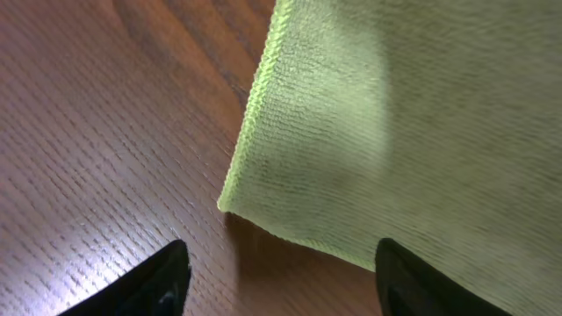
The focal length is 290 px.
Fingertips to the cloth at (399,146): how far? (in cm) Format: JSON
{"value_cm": 7.2}
